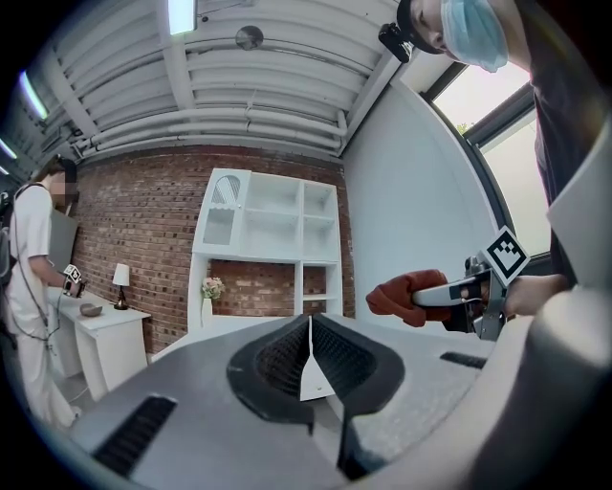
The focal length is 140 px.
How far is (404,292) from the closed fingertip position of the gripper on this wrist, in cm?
17.4

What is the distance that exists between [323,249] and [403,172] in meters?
0.90

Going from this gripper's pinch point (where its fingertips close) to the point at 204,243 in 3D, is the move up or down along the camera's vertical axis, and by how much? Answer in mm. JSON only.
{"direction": "up", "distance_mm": 51}

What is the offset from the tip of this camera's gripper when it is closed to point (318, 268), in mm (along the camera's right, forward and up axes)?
(97, 1208, -181)

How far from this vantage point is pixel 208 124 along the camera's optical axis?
41.31 inches

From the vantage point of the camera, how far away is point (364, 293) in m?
1.23

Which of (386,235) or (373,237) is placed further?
(373,237)

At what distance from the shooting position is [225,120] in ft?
3.64

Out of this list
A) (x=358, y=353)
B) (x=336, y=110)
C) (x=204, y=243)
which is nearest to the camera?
(x=358, y=353)

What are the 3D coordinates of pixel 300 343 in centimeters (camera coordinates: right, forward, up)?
(-0.5, 9.1, -7.1)

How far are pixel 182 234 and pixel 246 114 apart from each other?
1.25 m

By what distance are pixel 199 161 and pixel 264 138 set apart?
0.77 meters

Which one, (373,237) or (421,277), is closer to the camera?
(421,277)

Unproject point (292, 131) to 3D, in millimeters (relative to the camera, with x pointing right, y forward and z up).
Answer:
(-159, 1268, 1151)

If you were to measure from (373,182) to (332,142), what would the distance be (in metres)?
0.66

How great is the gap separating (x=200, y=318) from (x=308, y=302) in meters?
0.86

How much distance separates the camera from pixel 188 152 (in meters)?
1.23

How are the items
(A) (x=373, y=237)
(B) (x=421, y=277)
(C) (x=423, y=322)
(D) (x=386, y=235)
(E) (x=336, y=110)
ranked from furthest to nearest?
(E) (x=336, y=110) → (A) (x=373, y=237) → (D) (x=386, y=235) → (B) (x=421, y=277) → (C) (x=423, y=322)

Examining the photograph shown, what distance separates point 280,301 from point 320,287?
38.0 cm

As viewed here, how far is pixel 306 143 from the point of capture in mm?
1444

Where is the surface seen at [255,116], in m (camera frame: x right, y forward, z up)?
(-0.484, 1.051, 1.189)

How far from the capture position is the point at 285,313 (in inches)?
44.87

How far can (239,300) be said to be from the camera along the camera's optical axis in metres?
1.07

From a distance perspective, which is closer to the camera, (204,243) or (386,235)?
(204,243)

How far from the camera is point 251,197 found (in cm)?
113.2

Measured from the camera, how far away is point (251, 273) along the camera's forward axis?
1.15m

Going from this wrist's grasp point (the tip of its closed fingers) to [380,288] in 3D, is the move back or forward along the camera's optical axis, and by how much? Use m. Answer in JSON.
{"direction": "forward", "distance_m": 0.117}
